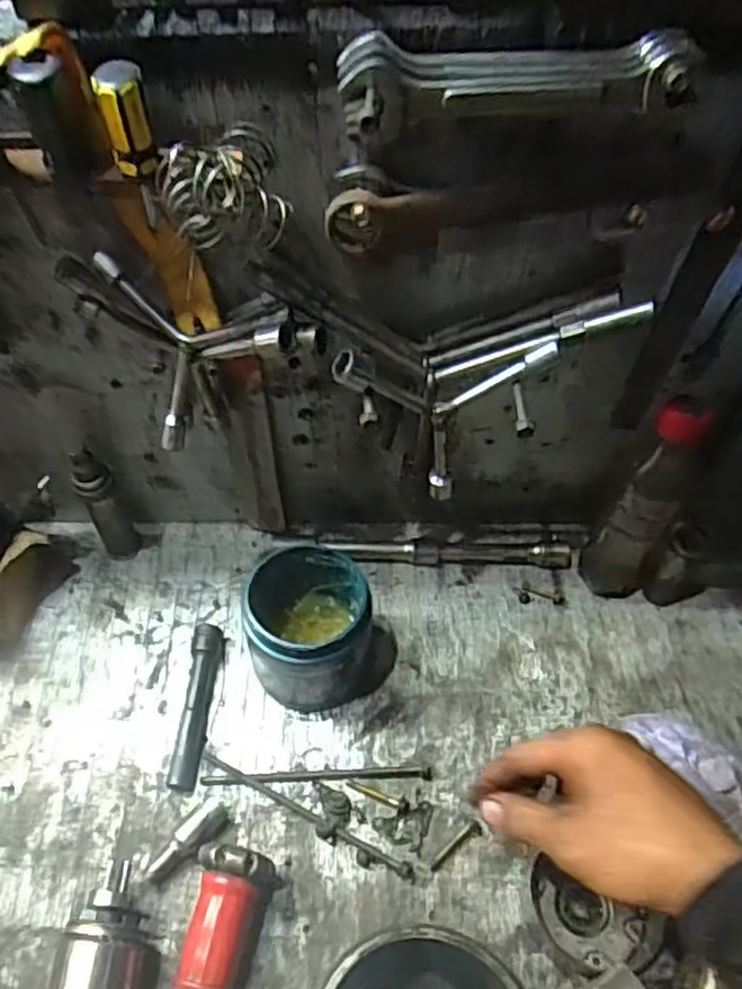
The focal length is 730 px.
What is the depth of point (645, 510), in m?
0.530
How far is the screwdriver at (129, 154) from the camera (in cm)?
34.7
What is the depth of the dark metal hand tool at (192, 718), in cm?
56.1
